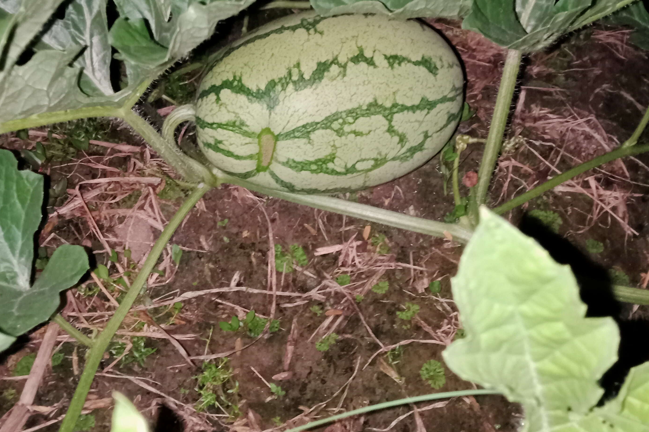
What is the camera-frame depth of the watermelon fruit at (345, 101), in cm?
54.6
